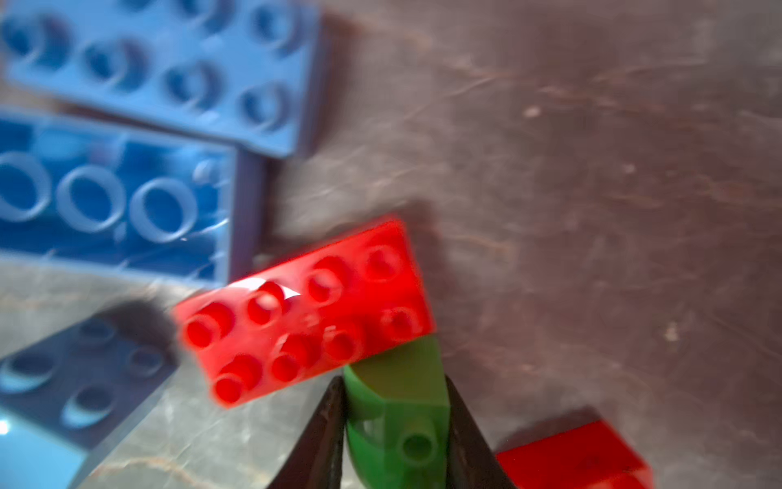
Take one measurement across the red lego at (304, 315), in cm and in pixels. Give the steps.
True size ≈ 3.1 cm
Opposite edges: (284, 262), (326, 371)
Size in pixels = sqrt((326 - 284)^2 + (371 - 262)^2) = 117 px
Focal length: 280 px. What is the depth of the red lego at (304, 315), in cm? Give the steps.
Depth = focal length * true size / size in pixels = 280 * 3.1 / 117 = 7.4 cm
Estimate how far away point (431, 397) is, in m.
0.071
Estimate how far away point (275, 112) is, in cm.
6.2
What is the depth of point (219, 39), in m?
0.061
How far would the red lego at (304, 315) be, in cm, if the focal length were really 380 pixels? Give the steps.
Depth = focal length * true size / size in pixels = 380 * 3.1 / 117 = 10.1 cm
